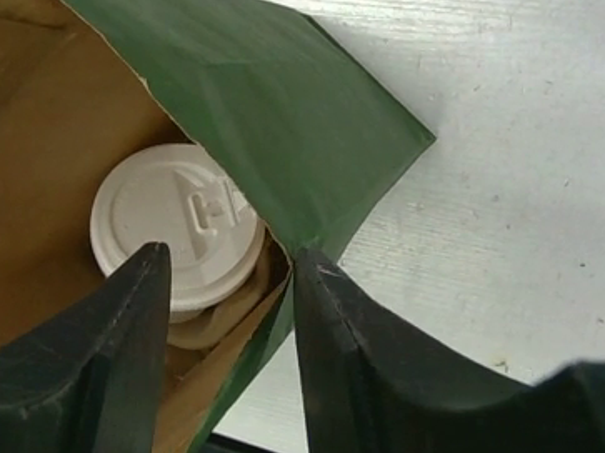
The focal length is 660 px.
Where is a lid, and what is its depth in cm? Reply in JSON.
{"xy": [169, 195], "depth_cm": 33.8}
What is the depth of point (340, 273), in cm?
12.3
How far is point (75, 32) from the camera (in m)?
0.23
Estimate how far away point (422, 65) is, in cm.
38.3
